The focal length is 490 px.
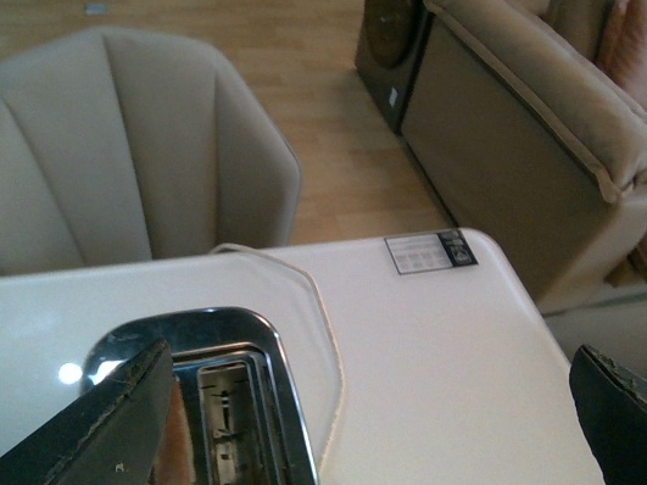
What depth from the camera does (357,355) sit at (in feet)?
2.030

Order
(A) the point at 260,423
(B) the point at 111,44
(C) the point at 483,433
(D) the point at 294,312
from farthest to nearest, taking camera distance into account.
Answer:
(B) the point at 111,44 > (D) the point at 294,312 > (C) the point at 483,433 > (A) the point at 260,423

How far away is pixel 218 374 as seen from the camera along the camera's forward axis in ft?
1.255

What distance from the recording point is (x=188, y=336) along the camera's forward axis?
0.385 metres

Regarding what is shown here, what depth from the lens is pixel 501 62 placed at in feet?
4.958

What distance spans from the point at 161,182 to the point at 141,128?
0.097 meters

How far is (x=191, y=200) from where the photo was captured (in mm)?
877

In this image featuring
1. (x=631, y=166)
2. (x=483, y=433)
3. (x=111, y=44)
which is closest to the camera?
(x=483, y=433)

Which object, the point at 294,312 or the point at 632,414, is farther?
the point at 294,312

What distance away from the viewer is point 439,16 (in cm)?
179.1

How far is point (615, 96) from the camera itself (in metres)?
1.282

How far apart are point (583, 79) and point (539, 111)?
0.134 m

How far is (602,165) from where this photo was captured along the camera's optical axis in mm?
1210

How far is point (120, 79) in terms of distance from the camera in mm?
758

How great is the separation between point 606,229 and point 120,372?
4.715 ft

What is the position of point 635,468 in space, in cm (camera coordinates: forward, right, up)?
(8.0, 5.3, -3.8)

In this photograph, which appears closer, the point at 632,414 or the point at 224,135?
the point at 632,414

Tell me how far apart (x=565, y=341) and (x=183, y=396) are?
55.7 cm

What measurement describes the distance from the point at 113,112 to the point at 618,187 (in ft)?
3.726

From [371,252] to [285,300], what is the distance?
0.525 ft

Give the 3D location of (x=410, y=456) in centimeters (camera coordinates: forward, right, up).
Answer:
(54.4, 9.8, -24.3)

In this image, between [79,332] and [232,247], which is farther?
[232,247]

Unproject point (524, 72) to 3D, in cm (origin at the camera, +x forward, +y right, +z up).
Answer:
(143.3, 59.7, 50.5)
